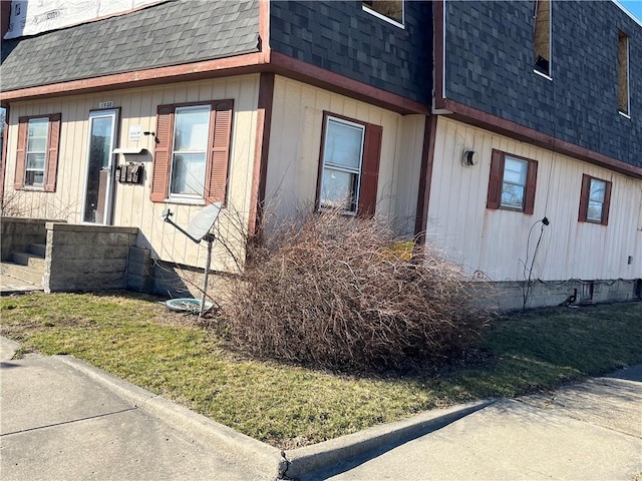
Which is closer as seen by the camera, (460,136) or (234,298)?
(234,298)

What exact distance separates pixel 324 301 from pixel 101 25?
749 centimetres

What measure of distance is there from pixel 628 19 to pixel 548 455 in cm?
1328

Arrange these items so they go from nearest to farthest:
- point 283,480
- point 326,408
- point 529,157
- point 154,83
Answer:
point 283,480 → point 326,408 → point 154,83 → point 529,157

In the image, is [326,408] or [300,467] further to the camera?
[326,408]

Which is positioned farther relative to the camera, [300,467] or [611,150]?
[611,150]

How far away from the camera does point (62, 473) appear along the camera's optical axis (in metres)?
3.58

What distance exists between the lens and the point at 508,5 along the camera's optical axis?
34.0 ft

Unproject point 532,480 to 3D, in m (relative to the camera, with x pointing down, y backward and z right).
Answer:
(1.73, -4.18, 1.52)

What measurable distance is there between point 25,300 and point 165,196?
8.21 ft

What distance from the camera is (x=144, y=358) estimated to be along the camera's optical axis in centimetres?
569

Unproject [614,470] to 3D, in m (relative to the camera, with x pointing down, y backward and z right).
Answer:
(1.77, -4.47, 2.26)

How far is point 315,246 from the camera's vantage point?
20.7 feet

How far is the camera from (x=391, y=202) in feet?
32.0

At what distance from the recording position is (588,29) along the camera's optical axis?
12.4 metres

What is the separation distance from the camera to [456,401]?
5.60 metres

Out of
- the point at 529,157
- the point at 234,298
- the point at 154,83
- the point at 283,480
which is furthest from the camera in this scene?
the point at 529,157

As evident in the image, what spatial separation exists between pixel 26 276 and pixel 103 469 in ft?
21.2

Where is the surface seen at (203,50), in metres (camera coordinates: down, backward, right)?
(-2.64, -8.08, -1.64)

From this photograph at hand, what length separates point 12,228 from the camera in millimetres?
10016

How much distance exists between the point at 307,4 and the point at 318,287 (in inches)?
156

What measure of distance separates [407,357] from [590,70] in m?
8.99

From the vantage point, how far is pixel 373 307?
19.1 feet
